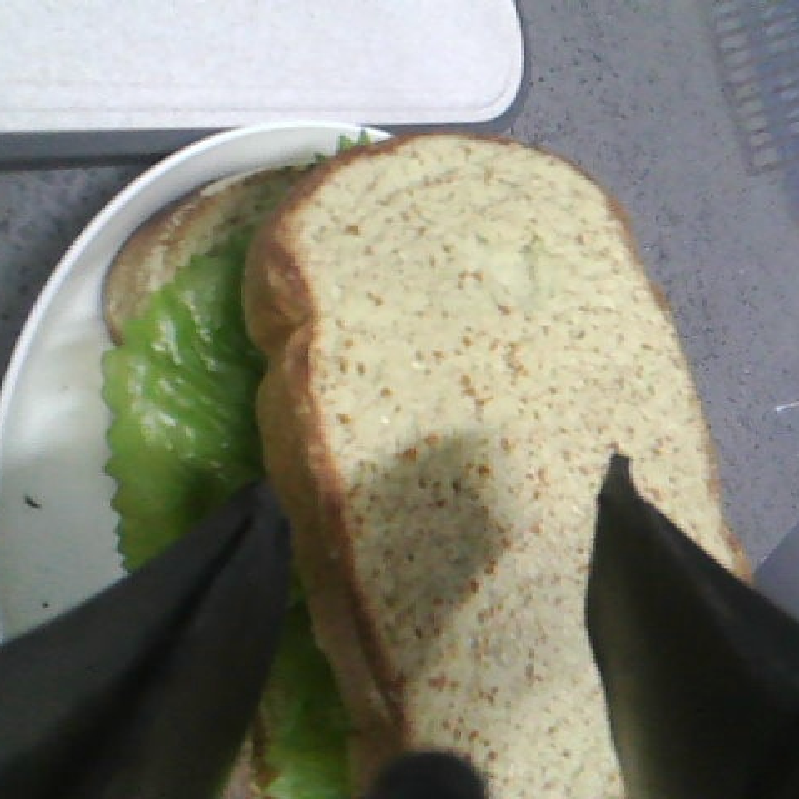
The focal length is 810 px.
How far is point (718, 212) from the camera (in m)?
0.399
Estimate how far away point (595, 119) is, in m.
0.329
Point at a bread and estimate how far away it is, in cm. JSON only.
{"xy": [200, 220], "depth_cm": 16.3}
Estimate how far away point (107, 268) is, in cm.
15.5
